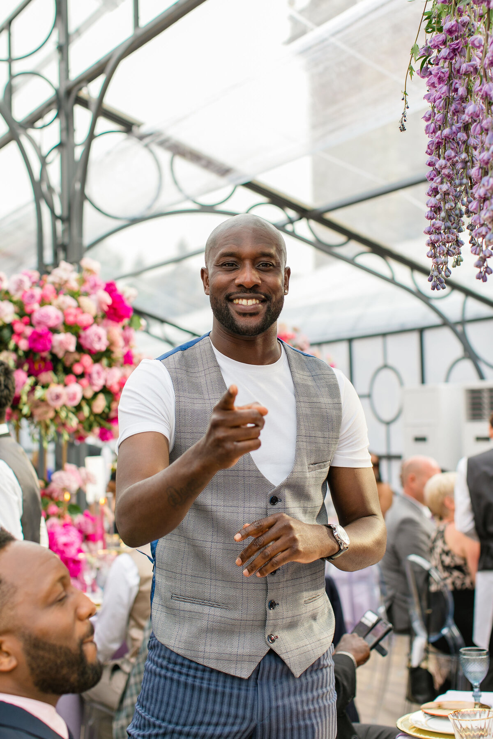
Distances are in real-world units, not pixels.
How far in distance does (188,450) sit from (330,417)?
48 cm

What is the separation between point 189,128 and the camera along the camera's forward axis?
15.7ft

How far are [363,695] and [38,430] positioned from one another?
293 cm

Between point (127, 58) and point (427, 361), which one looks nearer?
point (127, 58)

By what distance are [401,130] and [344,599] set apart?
3.32 m

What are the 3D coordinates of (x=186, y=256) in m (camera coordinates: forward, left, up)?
(7.36, 0.64, 1.21)

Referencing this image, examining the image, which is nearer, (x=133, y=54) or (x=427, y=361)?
(x=133, y=54)

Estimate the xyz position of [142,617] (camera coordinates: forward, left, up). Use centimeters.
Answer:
(287, 43, -103)

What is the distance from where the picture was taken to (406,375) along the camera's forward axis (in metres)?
8.81

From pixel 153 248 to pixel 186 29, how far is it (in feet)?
11.9

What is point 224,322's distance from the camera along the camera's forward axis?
4.59ft

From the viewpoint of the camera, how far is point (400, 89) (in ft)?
14.0

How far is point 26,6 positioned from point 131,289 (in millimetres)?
2520

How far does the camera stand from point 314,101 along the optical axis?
175 inches

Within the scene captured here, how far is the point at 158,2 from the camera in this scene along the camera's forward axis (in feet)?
12.0

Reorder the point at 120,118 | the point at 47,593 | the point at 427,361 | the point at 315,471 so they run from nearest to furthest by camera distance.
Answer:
the point at 47,593 < the point at 315,471 < the point at 120,118 < the point at 427,361

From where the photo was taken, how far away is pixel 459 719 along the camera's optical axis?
1.24 metres

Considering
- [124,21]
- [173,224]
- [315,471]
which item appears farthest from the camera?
[173,224]

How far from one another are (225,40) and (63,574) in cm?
364

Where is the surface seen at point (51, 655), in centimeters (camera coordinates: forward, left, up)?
(114, 32, -48)

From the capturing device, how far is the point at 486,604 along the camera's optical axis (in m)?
3.48

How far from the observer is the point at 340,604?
2453 mm
